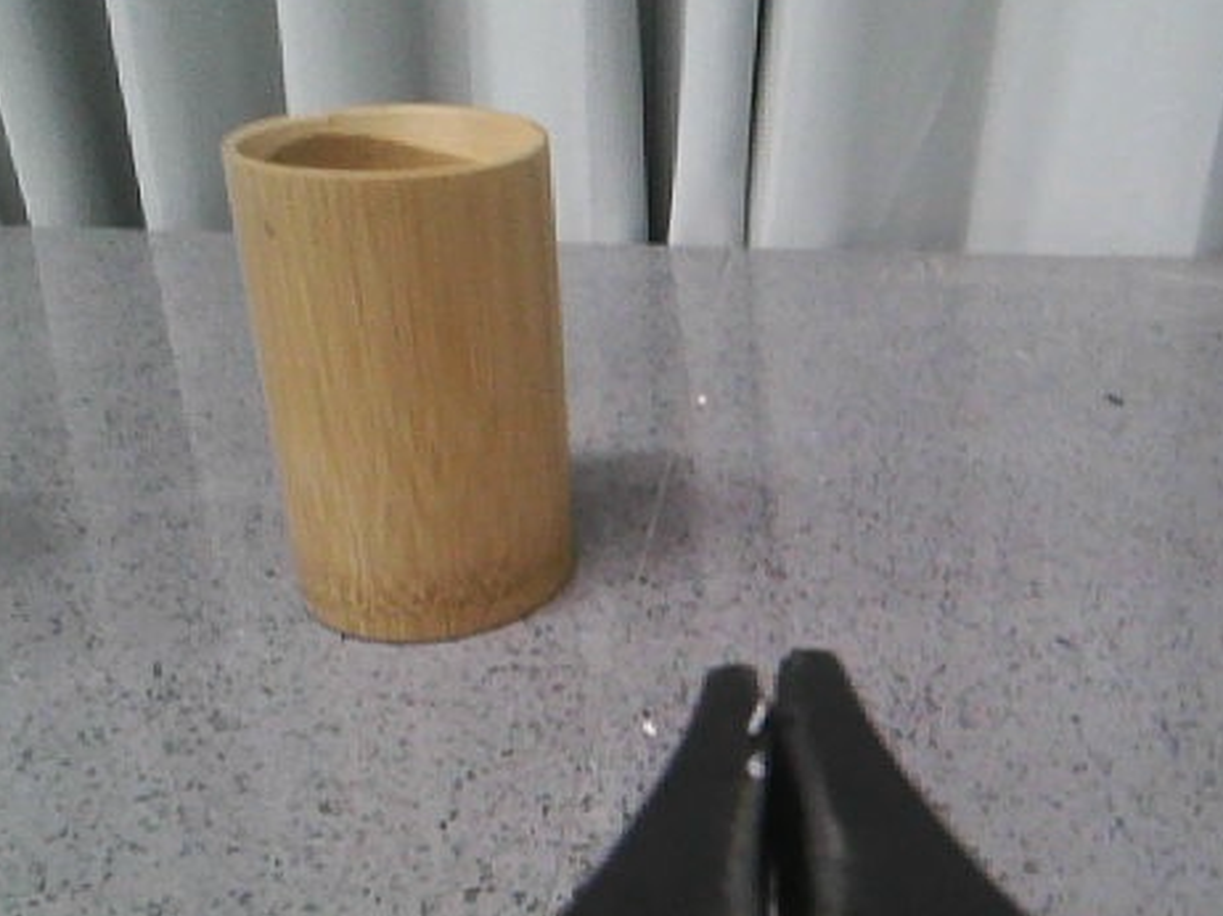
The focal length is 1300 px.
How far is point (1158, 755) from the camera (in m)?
0.315
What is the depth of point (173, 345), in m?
0.551
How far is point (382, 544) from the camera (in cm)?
33.4
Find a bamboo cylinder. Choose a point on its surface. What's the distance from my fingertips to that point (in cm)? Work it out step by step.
Where the fingertips would meet: pixel (797, 758), depth ≈ 11.7 cm
Bamboo cylinder: pixel (393, 226), depth ≈ 29.8 cm
Forward = object depth − fingertip depth = 29.8 − 11.7 = 18.1 cm
Right of the fingertips ≈ -8.8 cm
Down from the fingertips ≈ -7.2 cm
Total distance = √(forward² + right² + down²) = √(18.1² + (-8.8)² + (-7.2)²) = 21.4 cm
